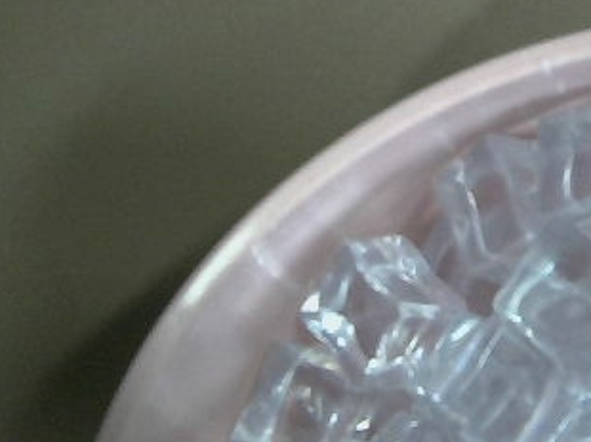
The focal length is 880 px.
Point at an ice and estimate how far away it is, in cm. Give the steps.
Position in the image: (296, 423)
Endpoints: (253, 396), (347, 438)
Apparent size = √((347 - 253)² + (438 - 396)²) = 103 px
Real size ≈ 2.0 cm
Depth = focal length × real size / apparent size = 880 × 2.0 / 103 = 17.1 cm
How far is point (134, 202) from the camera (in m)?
0.23
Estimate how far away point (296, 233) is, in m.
0.15
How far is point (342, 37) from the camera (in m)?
0.22
